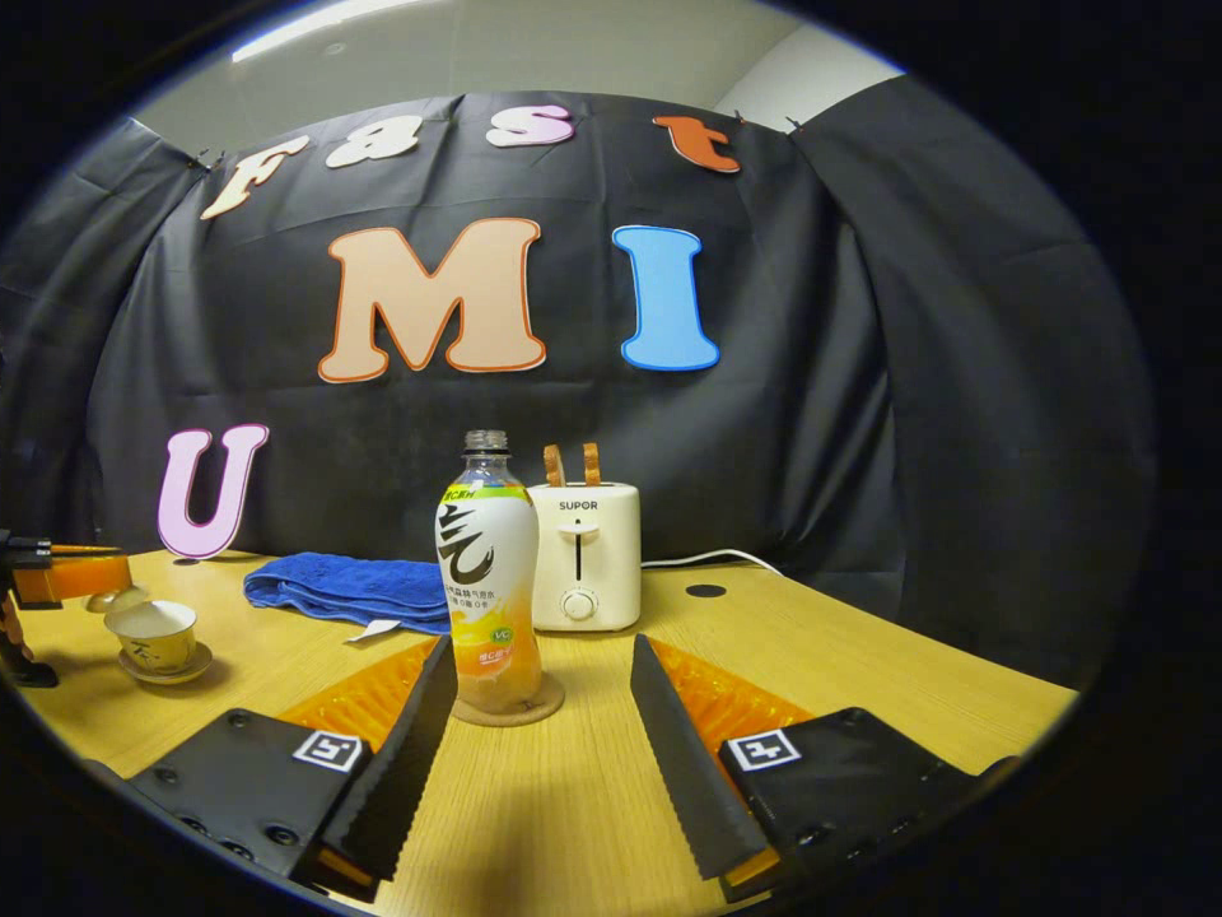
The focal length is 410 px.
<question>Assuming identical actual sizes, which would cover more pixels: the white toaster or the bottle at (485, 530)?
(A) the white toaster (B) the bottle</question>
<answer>B</answer>
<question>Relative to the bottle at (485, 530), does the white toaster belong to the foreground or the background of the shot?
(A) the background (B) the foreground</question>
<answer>A</answer>
